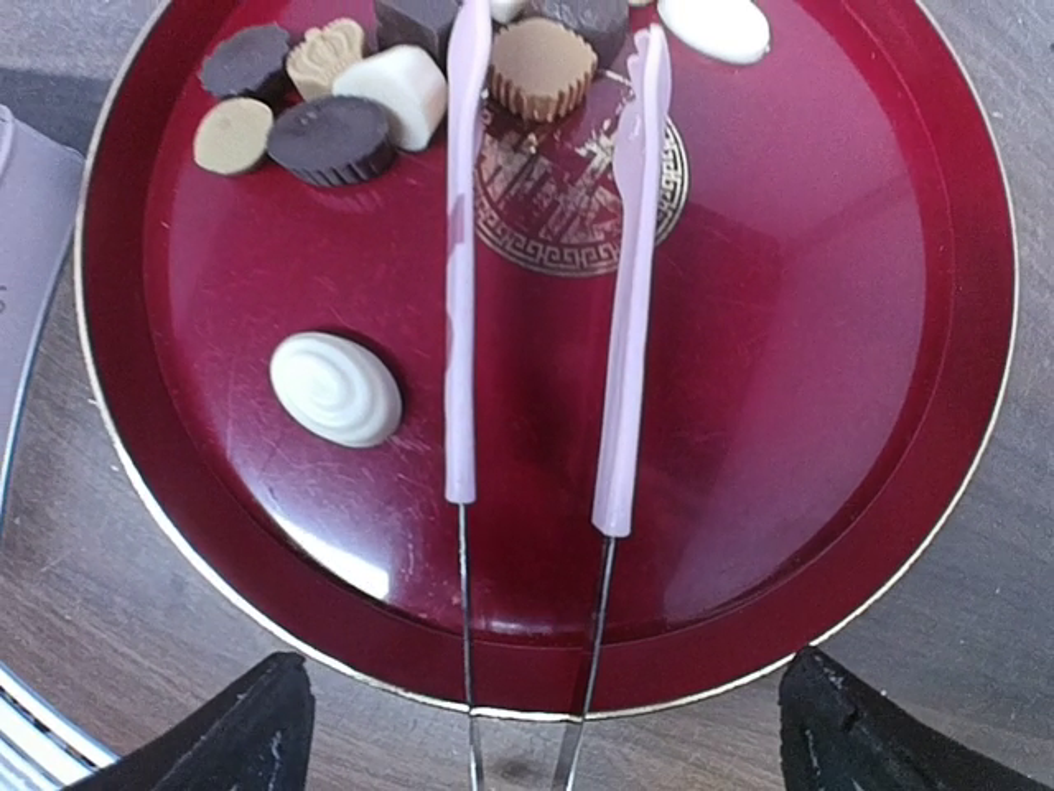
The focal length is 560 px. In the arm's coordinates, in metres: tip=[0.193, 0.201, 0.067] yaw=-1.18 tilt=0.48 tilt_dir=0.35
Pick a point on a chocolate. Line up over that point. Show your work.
Chocolate: pixel (331, 140)
Where the gripper would land: (539, 599)
Offset right in the image ≈ -0.054 m
Offset up in the image ≈ 0.125 m
Image right, in the arm's axes = (cos(yaw), sin(yaw)) = (cos(-1.18), sin(-1.18)) = (0.381, -0.925)
Image up, in the arm's axes = (-sin(yaw), cos(yaw)) = (0.925, 0.381)
Move = offset right * image right + offset up * image up = -0.054 * (0.381, -0.925) + 0.125 * (0.925, 0.381) = (0.095, 0.098) m
Goal = tip + move = (0.193, 0.201) + (0.095, 0.098) = (0.288, 0.299) m
Distance to move = sqrt(0.095^2 + 0.098^2) = 0.136 m
Already lined up (within 0.02 m)? 0.136 >= 0.02, so no
